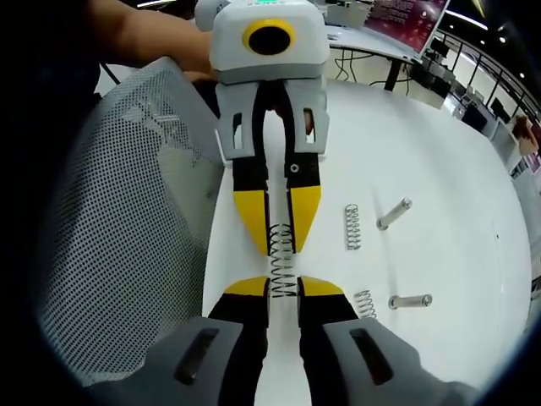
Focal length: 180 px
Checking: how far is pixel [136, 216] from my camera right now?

Depth: 139 millimeters.

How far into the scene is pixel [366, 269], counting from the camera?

The depth is 165 millimeters.

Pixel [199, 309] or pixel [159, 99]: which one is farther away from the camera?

It would be pixel [199, 309].

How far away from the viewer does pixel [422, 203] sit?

Roughly 204 millimeters from the viewpoint.

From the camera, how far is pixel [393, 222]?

Roughly 191 millimeters from the viewpoint.

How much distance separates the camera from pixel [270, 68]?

92 millimeters.

